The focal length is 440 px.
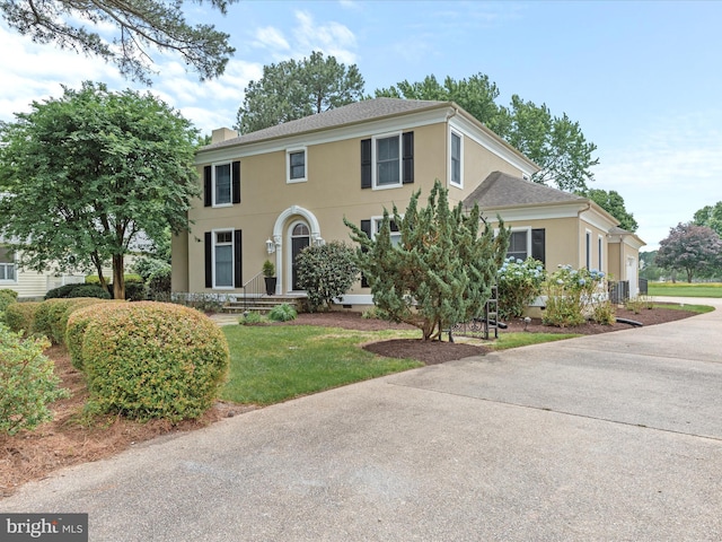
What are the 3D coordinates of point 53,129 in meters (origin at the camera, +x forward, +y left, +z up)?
(12.80, 8.92, 4.11)

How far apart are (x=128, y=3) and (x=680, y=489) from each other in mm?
8997

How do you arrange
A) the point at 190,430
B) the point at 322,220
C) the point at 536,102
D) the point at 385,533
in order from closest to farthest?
the point at 385,533
the point at 190,430
the point at 322,220
the point at 536,102

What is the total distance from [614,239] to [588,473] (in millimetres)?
17473

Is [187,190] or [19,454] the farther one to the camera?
[187,190]

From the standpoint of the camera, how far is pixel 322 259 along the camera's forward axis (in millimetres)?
13078

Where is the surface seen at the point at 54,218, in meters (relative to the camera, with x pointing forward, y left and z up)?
(13.49, 9.36, 1.60)

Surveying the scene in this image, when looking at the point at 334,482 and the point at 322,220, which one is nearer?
the point at 334,482

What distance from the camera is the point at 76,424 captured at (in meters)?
3.87

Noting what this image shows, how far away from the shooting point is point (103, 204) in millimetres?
13242

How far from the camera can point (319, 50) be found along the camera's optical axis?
104 ft

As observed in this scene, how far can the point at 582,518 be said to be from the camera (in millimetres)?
2369

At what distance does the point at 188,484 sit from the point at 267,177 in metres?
13.9

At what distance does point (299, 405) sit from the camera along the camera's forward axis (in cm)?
450

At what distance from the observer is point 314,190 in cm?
1474

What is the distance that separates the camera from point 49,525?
2395 millimetres

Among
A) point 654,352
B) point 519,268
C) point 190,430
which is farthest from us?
point 519,268

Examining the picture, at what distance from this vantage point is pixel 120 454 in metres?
3.33

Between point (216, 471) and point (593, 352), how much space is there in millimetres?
6523

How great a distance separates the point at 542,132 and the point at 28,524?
33860mm

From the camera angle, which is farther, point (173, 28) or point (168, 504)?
point (173, 28)

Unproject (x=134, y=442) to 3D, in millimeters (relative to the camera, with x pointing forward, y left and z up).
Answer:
(3564, 1827, -1381)

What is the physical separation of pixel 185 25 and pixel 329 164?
7.25 m
